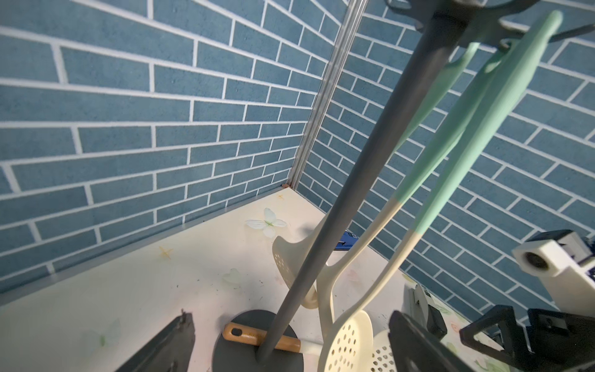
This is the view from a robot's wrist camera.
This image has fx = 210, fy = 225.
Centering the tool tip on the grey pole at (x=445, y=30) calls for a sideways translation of 8.1 cm right.
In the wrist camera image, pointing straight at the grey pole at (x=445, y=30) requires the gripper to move up.
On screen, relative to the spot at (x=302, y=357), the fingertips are higher.
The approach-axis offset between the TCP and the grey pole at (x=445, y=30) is 7.3 cm.
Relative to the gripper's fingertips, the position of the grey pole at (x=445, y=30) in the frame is higher.
